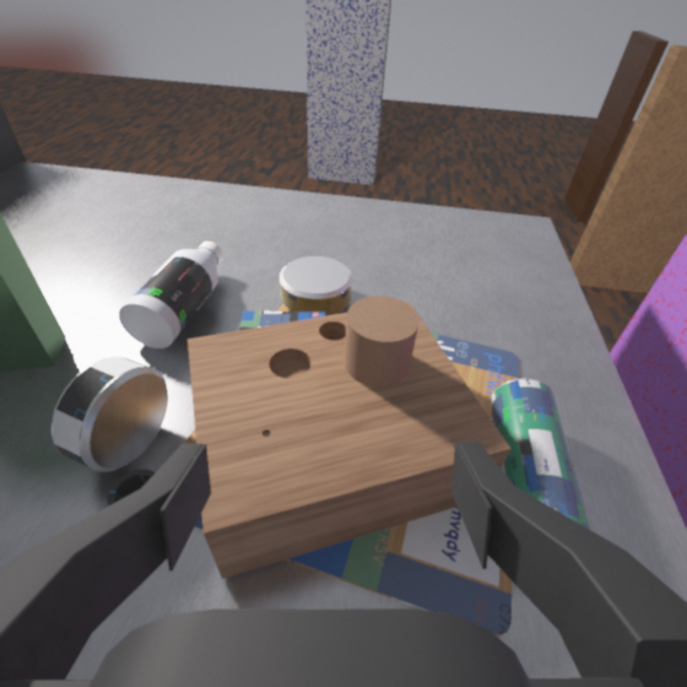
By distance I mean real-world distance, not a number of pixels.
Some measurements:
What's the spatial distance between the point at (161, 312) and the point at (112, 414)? 13.6 centimetres
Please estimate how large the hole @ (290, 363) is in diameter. 3.4 centimetres
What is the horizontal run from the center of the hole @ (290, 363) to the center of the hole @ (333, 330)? 5.3 centimetres
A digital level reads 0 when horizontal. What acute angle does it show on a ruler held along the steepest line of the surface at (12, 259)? 90 degrees
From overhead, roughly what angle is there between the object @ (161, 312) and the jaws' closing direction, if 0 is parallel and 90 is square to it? 77 degrees
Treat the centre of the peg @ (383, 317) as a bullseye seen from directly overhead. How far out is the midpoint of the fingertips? 17.4 centimetres
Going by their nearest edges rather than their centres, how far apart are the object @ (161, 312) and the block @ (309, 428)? 6.8 centimetres
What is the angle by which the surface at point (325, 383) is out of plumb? 90 degrees
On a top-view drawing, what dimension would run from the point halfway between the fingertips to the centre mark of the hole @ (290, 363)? 17.0 centimetres
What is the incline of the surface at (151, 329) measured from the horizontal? 90 degrees
